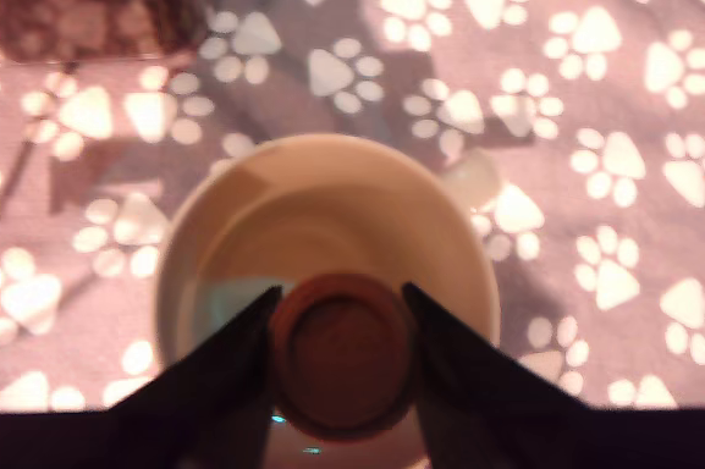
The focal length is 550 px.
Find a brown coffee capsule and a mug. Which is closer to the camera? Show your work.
Brown coffee capsule: at (343, 353), depth ≈ 9.9 cm
Mug: at (197, 249), depth ≈ 15.4 cm
Depths: 9.9 < 15.4
Closer: brown coffee capsule
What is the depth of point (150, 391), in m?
0.083
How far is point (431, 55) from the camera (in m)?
0.232
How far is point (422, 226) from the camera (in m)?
0.154
